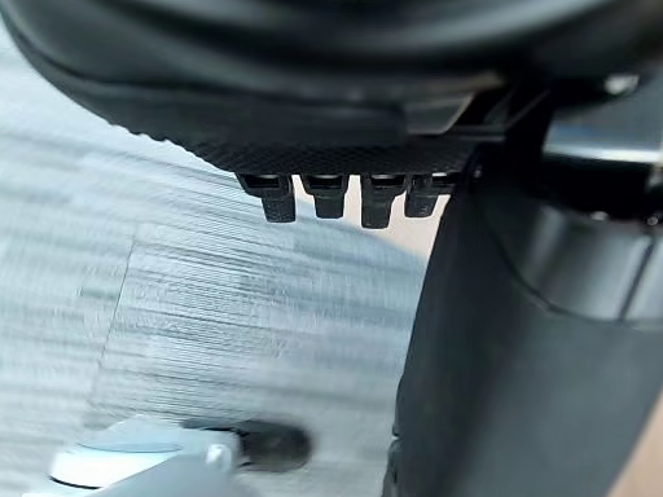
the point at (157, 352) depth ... 54 centimeters
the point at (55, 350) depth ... 51 centimeters
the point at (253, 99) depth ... 5 centimeters
